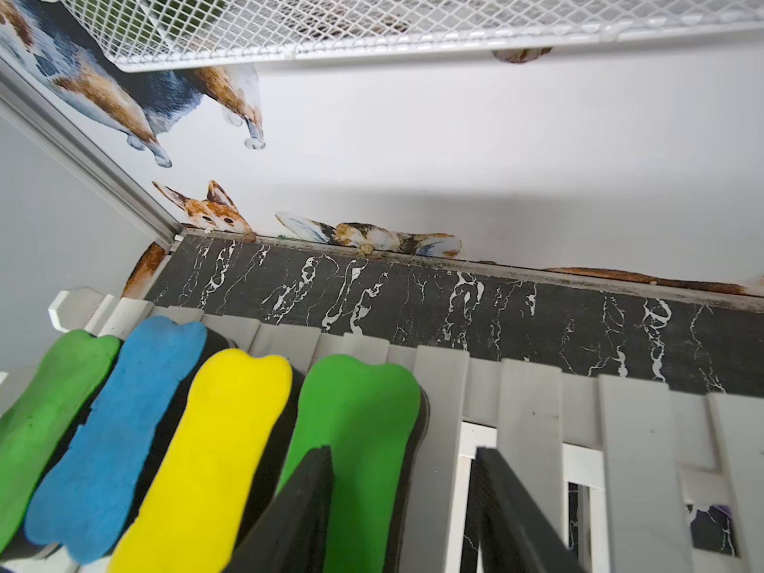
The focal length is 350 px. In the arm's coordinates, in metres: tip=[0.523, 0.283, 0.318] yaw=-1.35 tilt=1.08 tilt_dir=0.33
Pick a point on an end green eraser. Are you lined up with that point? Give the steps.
End green eraser: pixel (353, 425)
Going straight down, the gripper lands at: (406, 465)
Offset right in the image ≈ -0.016 m
Offset up in the image ≈ 0.010 m
Image right, in the arm's axes = (cos(yaw), sin(yaw)) = (cos(-1.35), sin(-1.35)) = (0.219, -0.976)
Image up, in the arm's axes = (-sin(yaw), cos(yaw)) = (0.976, 0.219)
Move = offset right × image right + offset up × image up = -0.016 × (0.219, -0.976) + 0.010 × (0.976, 0.219) = (0.006, 0.018) m
Goal = tip + move = (0.523, 0.283) + (0.006, 0.018) = (0.529, 0.301) m
Length of the move = √(0.006² + 0.018²) = 0.019 m
Lined up (within 0.02 m)? 0.019 < 0.02, so yes
